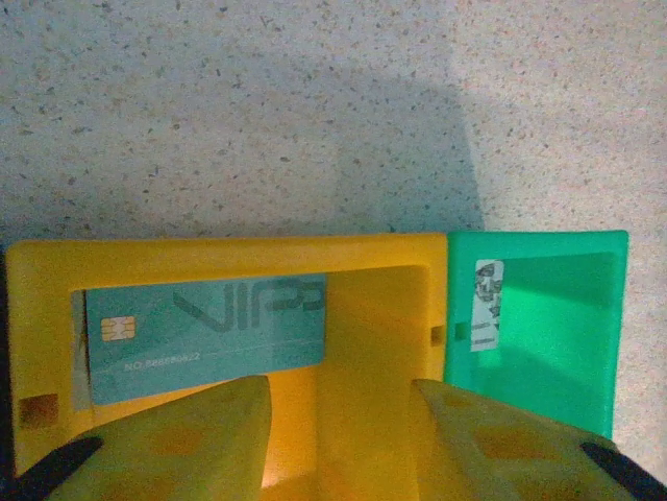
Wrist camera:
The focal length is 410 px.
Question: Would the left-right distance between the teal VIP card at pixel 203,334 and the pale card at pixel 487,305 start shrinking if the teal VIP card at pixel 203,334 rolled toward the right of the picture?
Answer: yes

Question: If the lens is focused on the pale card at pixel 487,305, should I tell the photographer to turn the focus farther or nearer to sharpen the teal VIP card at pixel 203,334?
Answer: nearer

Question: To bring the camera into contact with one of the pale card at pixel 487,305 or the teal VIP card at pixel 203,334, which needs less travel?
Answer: the teal VIP card

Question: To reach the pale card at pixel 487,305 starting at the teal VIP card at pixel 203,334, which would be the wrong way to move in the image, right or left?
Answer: left

